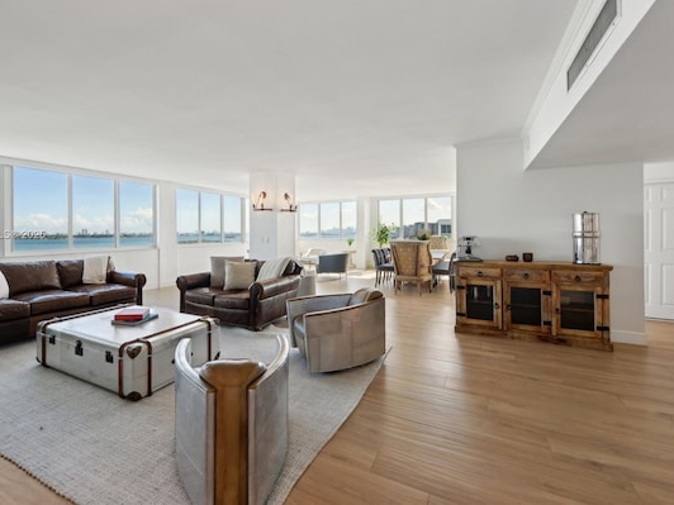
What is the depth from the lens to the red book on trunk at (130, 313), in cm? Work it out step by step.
Edge pixels: (113, 316), (151, 311)
Physical span across the view ≈ 36.6 cm
Span in pixels = sqrt((151 - 113)^2 + (316 - 311)^2) = 38 px
Focal length ≈ 340 px
Distance from the camera = focal length * physical span / span in pixels = 340 * 36.6 / 38 = 327.5 cm
